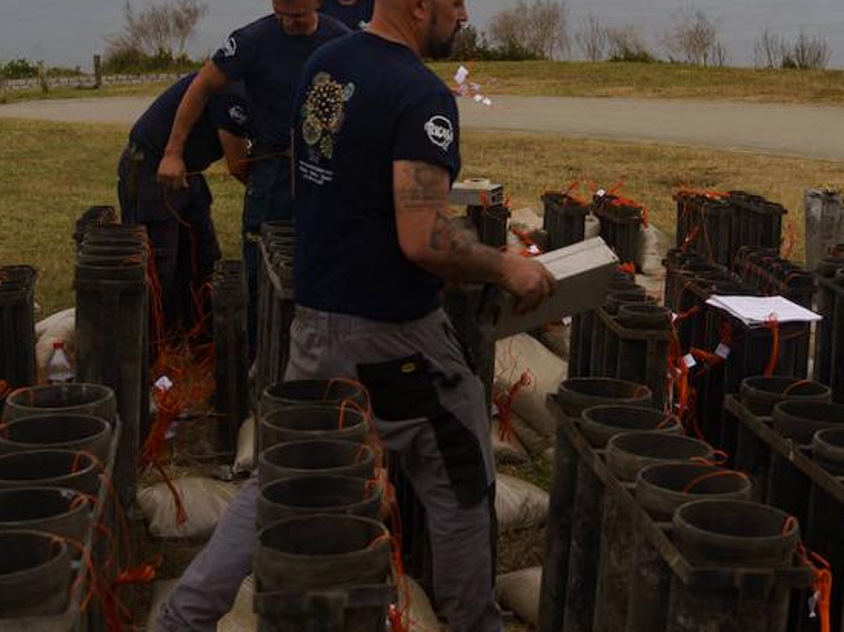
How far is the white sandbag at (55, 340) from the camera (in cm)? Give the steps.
Opposite edges: (59, 311), (59, 381)
Actual size ≈ 36.3 cm
Size in the image = 381 - 311 = 70 px
Focal length ≈ 1520 px
Distance from the camera = focal length × actual size / size in the image = 1520 × 36.3 / 70 = 788.2 cm
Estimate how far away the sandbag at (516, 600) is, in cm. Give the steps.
Opposite edges: (531, 566), (531, 626)
Actual size ≈ 22.2 cm
Size in the image = 626 - 566 = 60 px
Distance from the camera = focal length × actual size / size in the image = 1520 × 22.2 / 60 = 562.4 cm
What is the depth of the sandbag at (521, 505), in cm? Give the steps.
Opposite edges: (509, 474), (509, 530)
Actual size ≈ 22.8 cm
Size in the image = 530 - 474 = 56 px
Distance from the camera = focal length × actual size / size in the image = 1520 × 22.8 / 56 = 618.9 cm
